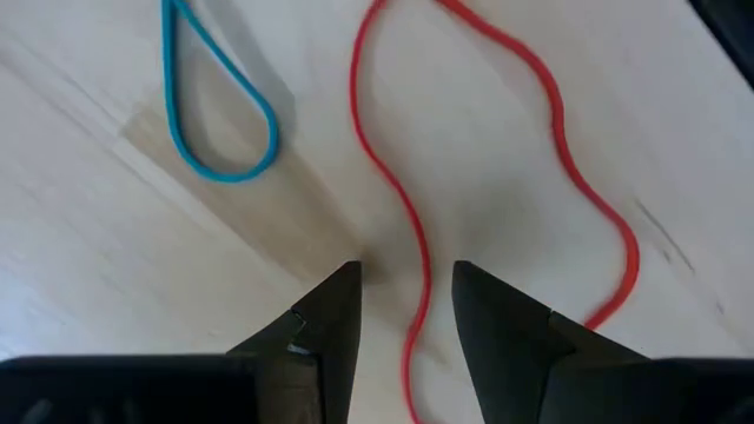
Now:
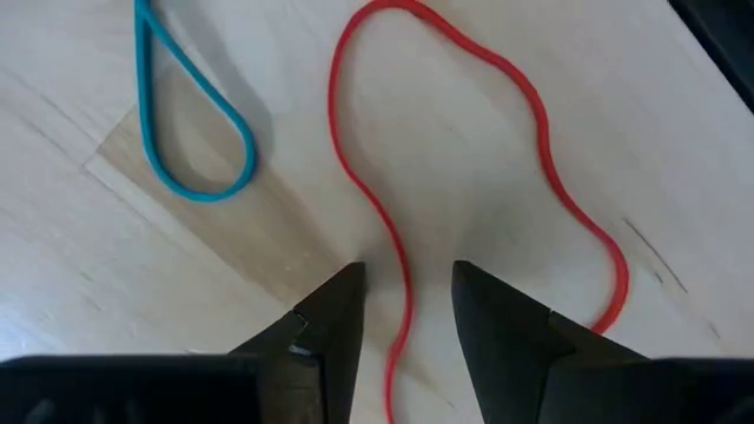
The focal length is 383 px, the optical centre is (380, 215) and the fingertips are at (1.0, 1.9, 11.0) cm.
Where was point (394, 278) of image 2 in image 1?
[412, 262]
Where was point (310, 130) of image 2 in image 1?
[331, 114]
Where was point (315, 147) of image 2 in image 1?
[336, 129]
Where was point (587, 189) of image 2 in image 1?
[601, 170]
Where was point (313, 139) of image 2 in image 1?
[335, 121]
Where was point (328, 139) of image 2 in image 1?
[349, 123]
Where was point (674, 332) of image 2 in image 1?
[682, 311]
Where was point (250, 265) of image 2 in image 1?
[271, 247]
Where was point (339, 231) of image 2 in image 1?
[359, 213]
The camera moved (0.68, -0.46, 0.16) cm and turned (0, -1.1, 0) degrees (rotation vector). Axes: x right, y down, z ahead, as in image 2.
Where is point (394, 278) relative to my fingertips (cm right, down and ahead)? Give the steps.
Same point in image 1: (412, 262)
Lens distortion: small
Without the rotation = (412, 262) rotated by (0, 1.1, 0) degrees = (419, 262)
Disparity in x = 419 - 394 = 25 px
Pixels from centre = 419 - 380 = 39 px
Depth = (focal length * move right - pixels from centre * move ahead) / disparity = (383 * 0.68 - 39 * 0.16) / 25 = (260.44 - 6.24) / 25 = 254.2 / 25 = 10.2 cm
Right of the camera = (x - centre x) * depth / focal length = (394 - 380) * 10.2 / 383 = 0.4 cm
Down from the camera = (y - centre y) * depth / focal length = (278 - 215) * 10.2 / 383 = 1.7 cm
From the fingertips = (right, down, depth) - fingertips = (0.4, 1.7, 10.2) - (1.0, 1.9, 11.0) = (-0.6, -0.2, -0.8) cm
If I closed now, would that point be between the fingertips? yes
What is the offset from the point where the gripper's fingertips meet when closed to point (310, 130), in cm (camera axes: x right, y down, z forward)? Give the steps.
Same point in image 1: (331, 114)
Lens distortion: small
Without the rotation = (331, 114) rotated by (0, 1.1, 0) degrees = (338, 114)
Disparity in x = 338 - 310 = 28 px
Pixels from centre = 338 - 380 = -42 px
Depth = (focal length * move right - pixels from centre * move ahead) / disparity = (383 * 0.68 - (-42) * 0.16) / 28 = (260.44 - (-6.72)) / 28 = 267.16 / 28 = 9.5 cm
Right of the camera = (x - centre x) * depth / focal length = (310 - 380) * 9.5 / 383 = -1.7 cm
Down from the camera = (y - centre y) * depth / focal length = (130 - 215) * 9.5 / 383 = -2.1 cm
From the fingertips = (right, down, depth) - fingertips = (-1.7, -2.1, 9.5) - (1.0, 1.9, 11.0) = (-2.7, -4.0, -1.5) cm
If I closed now, would that point be between the fingertips? no
